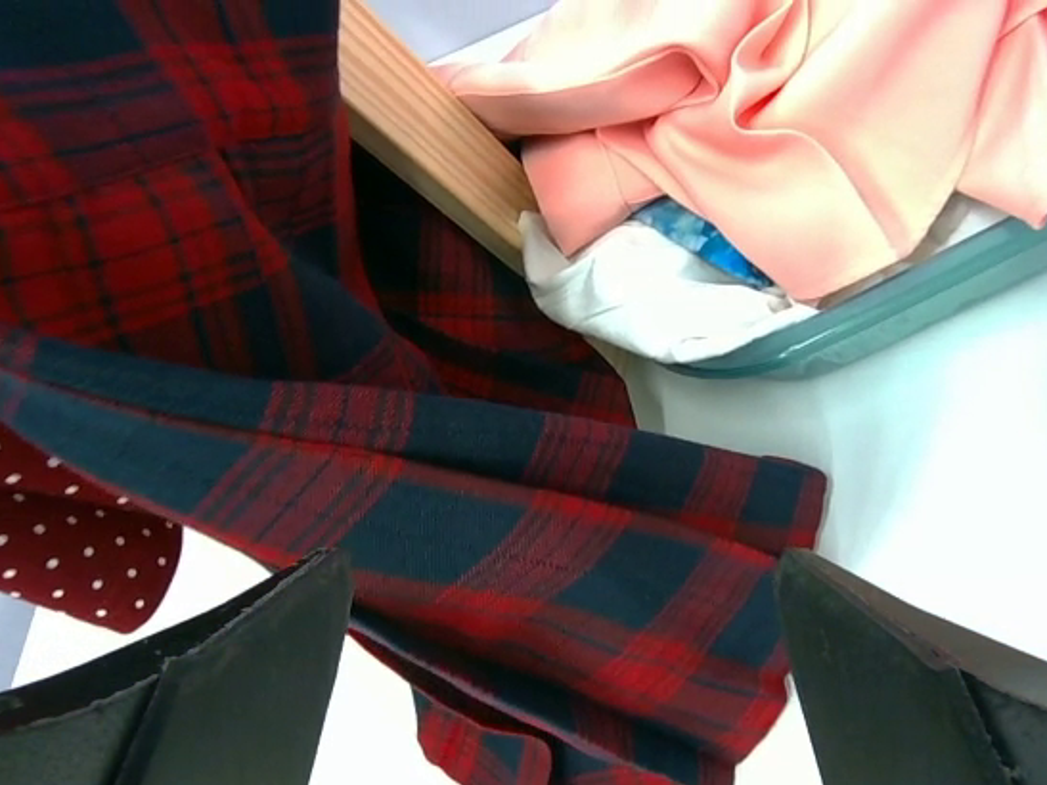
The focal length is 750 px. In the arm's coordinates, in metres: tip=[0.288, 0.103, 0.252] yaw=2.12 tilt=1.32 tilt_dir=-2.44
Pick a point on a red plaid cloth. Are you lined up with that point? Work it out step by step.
Red plaid cloth: at (429, 519)
Going straight down, the gripper lands at: (843, 689)
Gap right in the image ≈ -0.058 m
Gap up in the image ≈ 0.028 m
Image right, in the arm's axes = (cos(yaw), sin(yaw)) = (cos(2.12), sin(2.12)) = (-0.522, 0.853)
Image up, in the arm's axes = (-sin(yaw), cos(yaw)) = (-0.853, -0.522)
Move = gap right × image right + gap up × image up = -0.058 × (-0.522, 0.853) + 0.028 × (-0.853, -0.522) = (0.006, -0.064) m
Goal = tip + move = (0.288, 0.103) + (0.006, -0.064) = (0.294, 0.039) m
Distance to move = √(0.006² + (-0.064)²) = 0.064 m
Lined up (within 0.02 m)? 0.064 ≥ 0.02, so no
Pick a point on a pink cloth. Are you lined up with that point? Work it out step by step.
Pink cloth: at (812, 115)
Going straight down, the gripper lands at: (843, 689)
Gap right in the image ≈ 0.048 m, ignoring height (the point only appears left of the landing spot because of the viewpoint)
Gap up in the image ≈ 0.205 m
Image right, in the arm's axes = (cos(yaw), sin(yaw)) = (cos(2.12), sin(2.12)) = (-0.522, 0.853)
Image up, in the arm's axes = (-sin(yaw), cos(yaw)) = (-0.853, -0.522)
Move = gap right × image right + gap up × image up = 0.048 × (-0.522, 0.853) + 0.205 × (-0.853, -0.522) = (-0.200, -0.066) m
Goal = tip + move = (0.288, 0.103) + (-0.200, -0.066) = (0.088, 0.037) m
Distance to move = √((-0.200)² + (-0.066)²) = 0.211 m
Lined up (within 0.02 m)? 0.211 ≥ 0.02, so no
